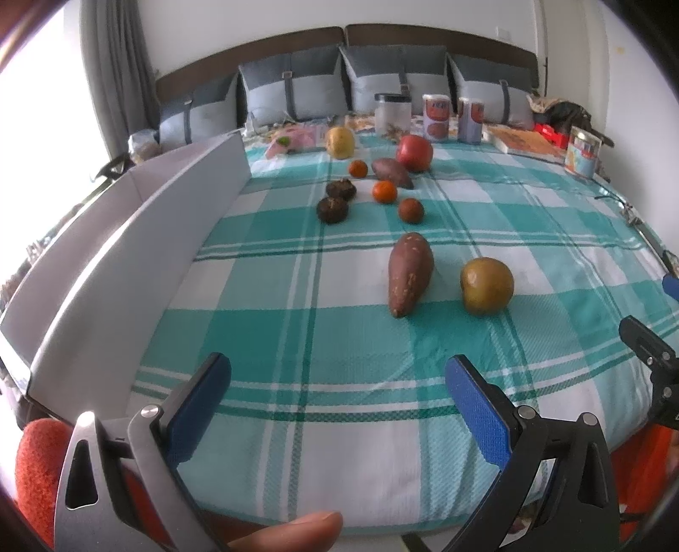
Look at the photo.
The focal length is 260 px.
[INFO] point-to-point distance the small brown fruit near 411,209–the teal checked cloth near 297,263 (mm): 142
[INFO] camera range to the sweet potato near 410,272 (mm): 201
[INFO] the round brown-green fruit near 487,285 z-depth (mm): 173
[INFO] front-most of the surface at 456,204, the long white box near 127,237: long white box near 127,237
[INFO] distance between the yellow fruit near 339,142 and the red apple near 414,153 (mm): 151
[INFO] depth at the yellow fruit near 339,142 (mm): 443
